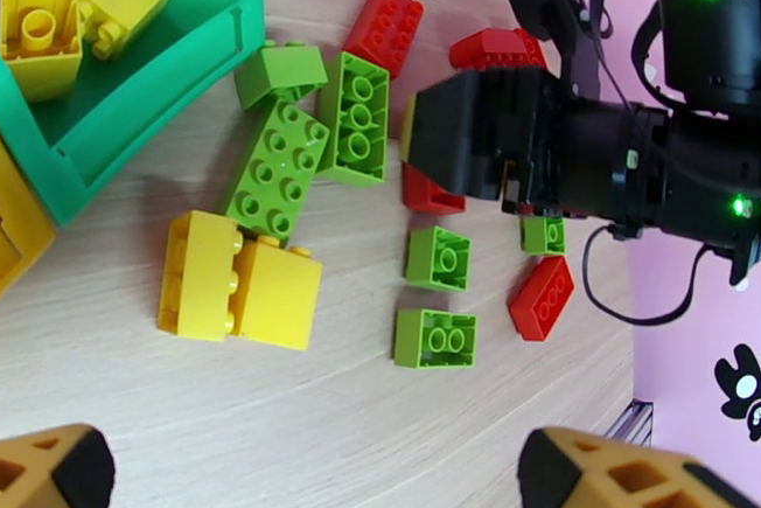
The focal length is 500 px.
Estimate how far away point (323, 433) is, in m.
0.235
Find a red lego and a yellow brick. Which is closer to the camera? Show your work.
Red lego: pixel (384, 30), depth ≈ 26.7 cm
Yellow brick: pixel (199, 278), depth ≈ 18.1 cm
Depths: 18.1 < 26.7
Closer: yellow brick
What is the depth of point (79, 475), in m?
0.074
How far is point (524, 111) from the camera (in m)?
0.190
